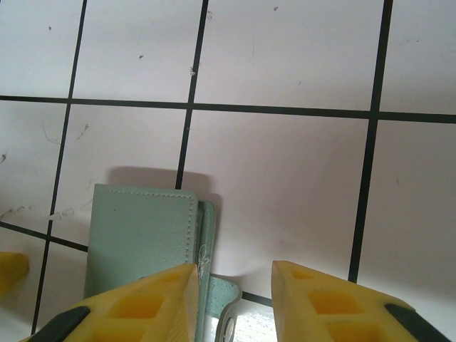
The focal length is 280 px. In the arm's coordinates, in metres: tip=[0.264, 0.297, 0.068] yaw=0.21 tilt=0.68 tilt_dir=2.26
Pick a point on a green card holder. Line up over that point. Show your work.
Green card holder: pixel (147, 231)
Spot straight below the gripper: (271, 252)
Offset right in the image ≈ -0.062 m
Offset up in the image ≈ 0.012 m
Image right, in the arm's axes = (cos(yaw), sin(yaw)) = (cos(0.21), sin(0.21)) = (0.978, 0.208)
Image up, in the arm's axes = (-sin(yaw), cos(yaw)) = (-0.208, 0.978)
Move = offset right × image right + offset up × image up = -0.062 × (0.978, 0.208) + 0.012 × (-0.208, 0.978) = (-0.063, -0.001) m
New position = tip + move = (0.264, 0.297) + (-0.063, -0.001) = (0.201, 0.296) m
Distance to move = √((-0.063)² + (-0.001)²) = 0.063 m
Lined up already (within 0.02 m)? 0.063 ≥ 0.02, so no
